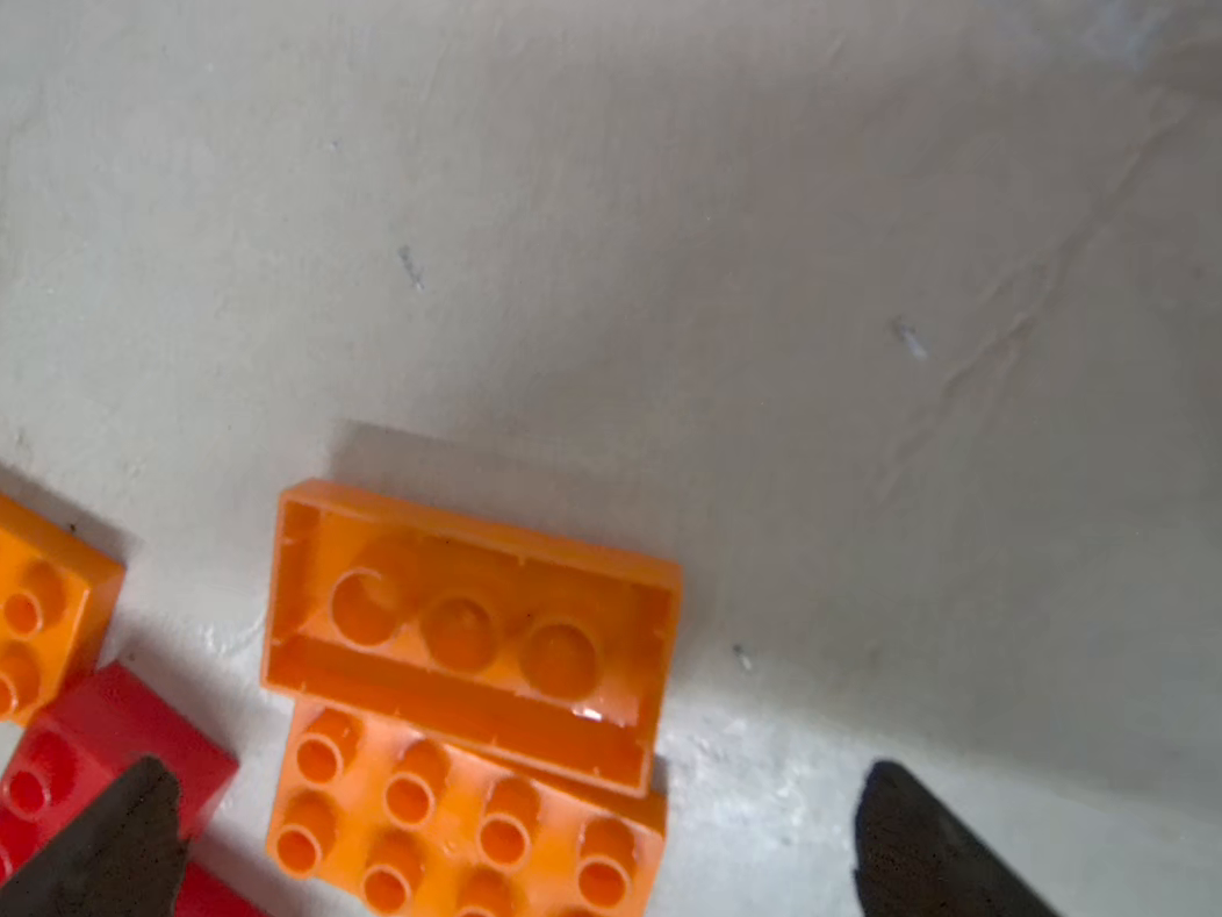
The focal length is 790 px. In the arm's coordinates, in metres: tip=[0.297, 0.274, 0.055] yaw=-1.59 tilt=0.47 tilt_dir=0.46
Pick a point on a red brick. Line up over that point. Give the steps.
Red brick: pixel (102, 728)
Spot straight below the gripper: (550, 712)
Gap right in the image ≈ -0.079 m
Gap up in the image ≈ -0.010 m
Image right, in the arm's axes = (cos(yaw), sin(yaw)) = (cos(-1.59), sin(-1.59)) = (-0.019, -1.000)
Image up, in the arm's axes = (-sin(yaw), cos(yaw)) = (1.000, -0.019)
Move = gap right × image right + gap up × image up = -0.079 × (-0.019, -1.000) + (-0.010) × (1.000, -0.019) = (-0.008, 0.079) m
Goal = tip + move = (0.297, 0.274) + (-0.008, 0.079) = (0.289, 0.353) m
Distance to move = √((-0.008)² + 0.079²) = 0.079 m
Lined up before the move (within 0.02 m)? 0.079 ≥ 0.02, so no
